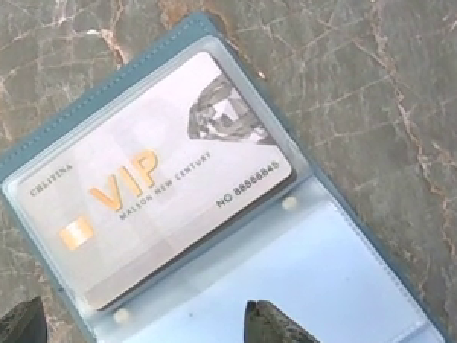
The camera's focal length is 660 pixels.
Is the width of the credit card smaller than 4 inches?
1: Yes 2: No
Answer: 1: Yes
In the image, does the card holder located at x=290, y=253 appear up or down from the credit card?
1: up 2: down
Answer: 2: down
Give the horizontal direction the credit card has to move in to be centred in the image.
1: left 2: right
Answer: 2: right
